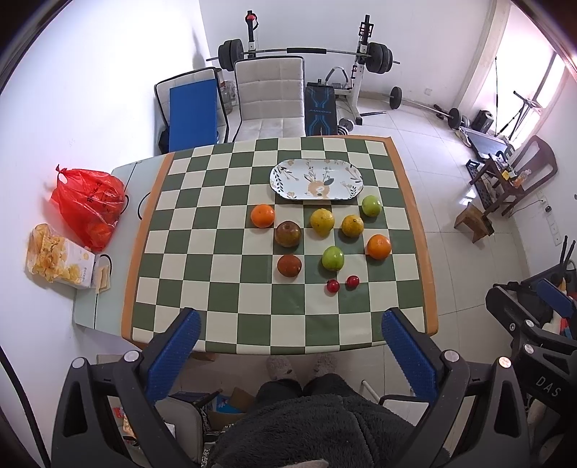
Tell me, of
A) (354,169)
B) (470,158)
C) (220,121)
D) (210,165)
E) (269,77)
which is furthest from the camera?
(470,158)

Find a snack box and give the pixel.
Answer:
(58, 257)

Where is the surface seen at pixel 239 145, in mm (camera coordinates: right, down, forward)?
(-177, -352, 713)

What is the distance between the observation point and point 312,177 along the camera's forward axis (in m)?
0.636

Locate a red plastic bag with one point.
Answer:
(88, 202)

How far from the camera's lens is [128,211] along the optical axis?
0.623m

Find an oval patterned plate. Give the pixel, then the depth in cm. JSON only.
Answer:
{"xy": [316, 179], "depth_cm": 63.2}

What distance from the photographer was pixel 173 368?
0.081 meters

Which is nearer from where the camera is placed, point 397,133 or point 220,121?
point 220,121

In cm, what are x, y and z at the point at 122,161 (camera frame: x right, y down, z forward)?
(-81.0, -40.2, 78.7)

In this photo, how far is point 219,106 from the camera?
1091 millimetres

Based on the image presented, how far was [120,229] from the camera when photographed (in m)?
0.596

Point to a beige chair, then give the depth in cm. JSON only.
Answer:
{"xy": [269, 97], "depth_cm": 109.6}

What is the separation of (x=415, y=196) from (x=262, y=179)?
1.344m

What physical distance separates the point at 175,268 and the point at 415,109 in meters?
2.944

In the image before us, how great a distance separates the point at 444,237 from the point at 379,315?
126.5 cm

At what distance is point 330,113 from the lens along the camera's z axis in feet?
5.278

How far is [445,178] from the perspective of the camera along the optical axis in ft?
5.142

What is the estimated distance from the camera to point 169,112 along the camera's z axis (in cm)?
96.3

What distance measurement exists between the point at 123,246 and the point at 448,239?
186.7cm

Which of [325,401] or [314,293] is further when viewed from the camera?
[314,293]
